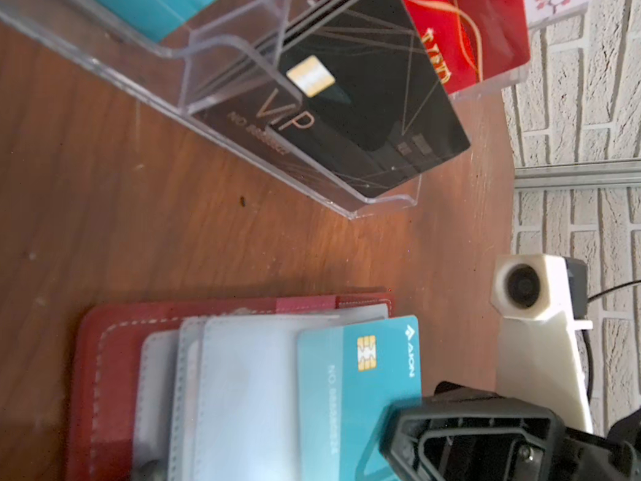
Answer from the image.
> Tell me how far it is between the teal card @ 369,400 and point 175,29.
It's about 12.0 centimeters.
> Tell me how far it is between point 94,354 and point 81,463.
It's about 1.9 centimeters.
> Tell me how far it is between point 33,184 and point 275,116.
It's about 5.6 centimeters.
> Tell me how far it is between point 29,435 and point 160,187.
It's about 5.3 centimeters.
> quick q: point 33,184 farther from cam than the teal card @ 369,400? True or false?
false
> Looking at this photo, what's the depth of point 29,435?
I'd say 8.3 centimeters.
